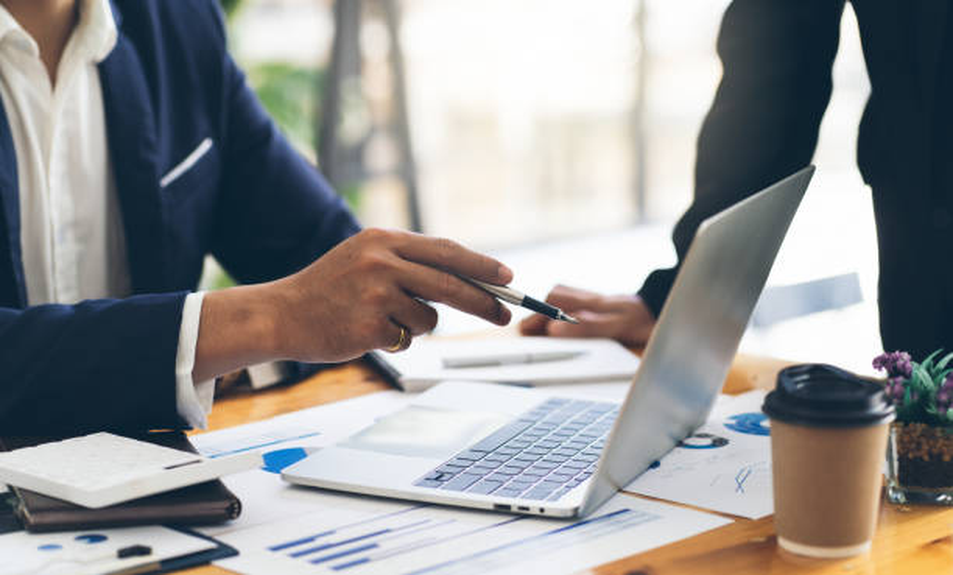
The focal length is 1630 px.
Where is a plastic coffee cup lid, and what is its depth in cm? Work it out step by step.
Position in the image: (827, 398)
Opposite edges: (770, 393), (893, 407)
Size in pixels = √((893 − 770)² + (407 − 393)²) = 124 px
True size ≈ 8.5 cm
Depth = focal length × true size / size in pixels = 1630 × 8.5 / 124 = 111.7 cm
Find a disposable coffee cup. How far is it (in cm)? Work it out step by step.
Position in the image: (827, 460)
Opposite edges: (826, 365), (827, 557)
Size in pixels = √((827 − 826)² + (557 − 365)²) = 192 px
True size ≈ 13.2 cm
Depth = focal length × true size / size in pixels = 1630 × 13.2 / 192 = 112.1 cm
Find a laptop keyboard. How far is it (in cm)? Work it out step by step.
Position in the image: (531, 452)
Opposite edges: (416, 485), (614, 421)
Size in pixels = √((614 − 416)² + (485 − 421)²) = 208 px
True size ≈ 16.9 cm
Depth = focal length × true size / size in pixels = 1630 × 16.9 / 208 = 132.4 cm
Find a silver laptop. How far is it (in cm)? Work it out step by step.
Position in the image: (567, 429)
Opposite edges: (287, 480), (810, 176)
Size in pixels = √((810 − 287)² + (480 − 176)²) = 605 px
True size ≈ 48.3 cm
Depth = focal length × true size / size in pixels = 1630 × 48.3 / 605 = 130.1 cm
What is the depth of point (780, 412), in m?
1.126
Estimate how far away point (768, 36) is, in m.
1.720
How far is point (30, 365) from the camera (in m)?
1.364
